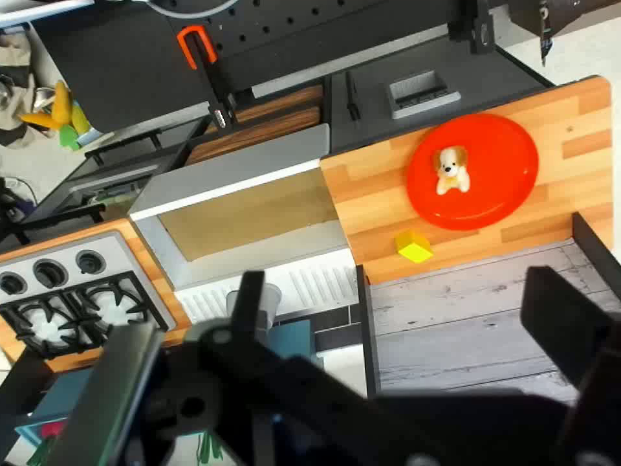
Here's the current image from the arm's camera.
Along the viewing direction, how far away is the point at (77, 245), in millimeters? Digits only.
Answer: 781
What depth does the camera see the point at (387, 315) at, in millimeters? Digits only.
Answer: 733
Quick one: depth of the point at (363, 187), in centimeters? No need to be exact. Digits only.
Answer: 71
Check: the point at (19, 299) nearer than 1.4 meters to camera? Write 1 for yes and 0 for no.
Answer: 1
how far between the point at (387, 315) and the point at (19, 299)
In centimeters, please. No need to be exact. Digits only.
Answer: 64
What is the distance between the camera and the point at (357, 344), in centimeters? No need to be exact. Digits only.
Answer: 74
